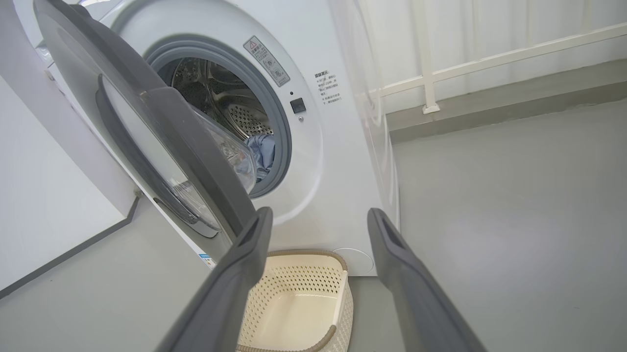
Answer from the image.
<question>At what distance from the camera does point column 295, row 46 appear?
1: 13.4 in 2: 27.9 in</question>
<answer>1</answer>
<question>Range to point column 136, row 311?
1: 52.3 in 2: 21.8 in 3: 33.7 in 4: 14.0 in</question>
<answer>3</answer>
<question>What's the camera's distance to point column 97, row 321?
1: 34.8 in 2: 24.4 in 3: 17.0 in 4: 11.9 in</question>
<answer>1</answer>
